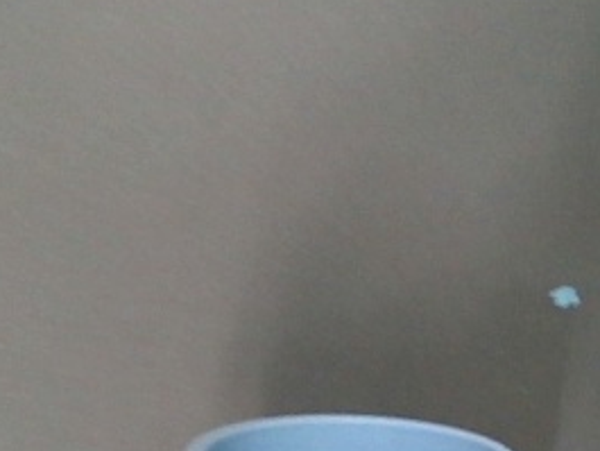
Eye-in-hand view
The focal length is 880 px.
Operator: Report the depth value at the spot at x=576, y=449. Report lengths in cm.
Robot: Approx. 24.1 cm.
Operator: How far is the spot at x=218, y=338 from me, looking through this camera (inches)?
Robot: Approx. 9.6 in.
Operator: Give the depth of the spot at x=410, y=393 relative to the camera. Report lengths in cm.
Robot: Approx. 24.3 cm.
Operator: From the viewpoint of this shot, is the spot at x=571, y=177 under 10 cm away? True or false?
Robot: False.
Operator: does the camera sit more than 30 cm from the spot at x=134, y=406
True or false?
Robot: False.
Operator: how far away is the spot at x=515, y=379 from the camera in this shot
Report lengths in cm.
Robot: Approx. 24.3 cm.
